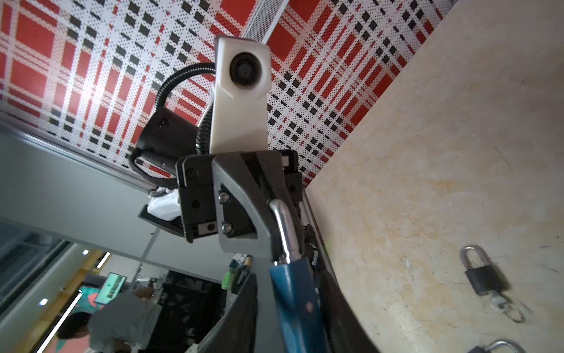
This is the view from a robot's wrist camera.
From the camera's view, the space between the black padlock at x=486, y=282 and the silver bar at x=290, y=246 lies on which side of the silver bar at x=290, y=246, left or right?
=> right
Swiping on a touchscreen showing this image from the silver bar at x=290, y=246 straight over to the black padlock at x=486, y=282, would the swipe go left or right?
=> right
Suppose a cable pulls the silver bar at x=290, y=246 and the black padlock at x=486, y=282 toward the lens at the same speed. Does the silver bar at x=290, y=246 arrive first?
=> yes
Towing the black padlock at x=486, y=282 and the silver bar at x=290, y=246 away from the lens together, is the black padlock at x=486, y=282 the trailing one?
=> no
